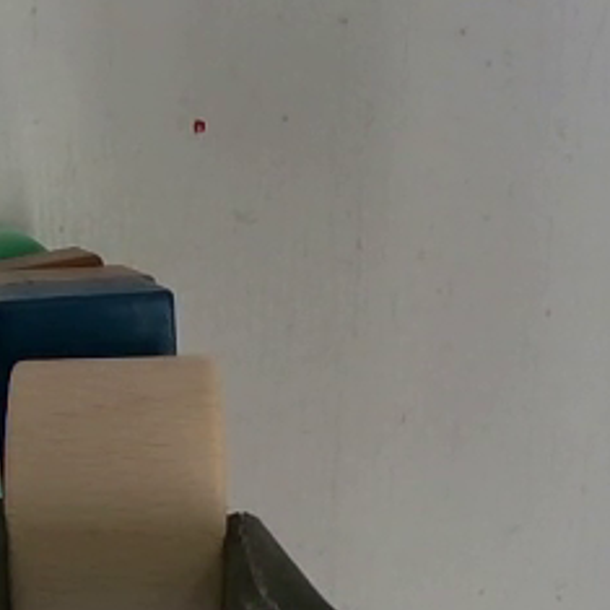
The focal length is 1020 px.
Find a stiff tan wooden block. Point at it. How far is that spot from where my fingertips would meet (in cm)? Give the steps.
Where the fingertips would meet: at (121, 530), depth: about 14.9 cm
Stiff tan wooden block: at (115, 499), depth: about 13.7 cm
Ahead = object depth - fingertip depth = 13.7 - 14.9 = -1.2 cm
Right of the fingertips: about 0.0 cm
Down from the fingertips: about -0.6 cm
Distance = sqrt(ahead^2 + right^2 + down^2) = sqrt((-1.2)^2 + 0.0^2 + (-0.6)^2) = 1.3 cm
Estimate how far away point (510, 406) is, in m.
0.369
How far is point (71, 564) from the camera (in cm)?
13.8
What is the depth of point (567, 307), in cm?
36.6
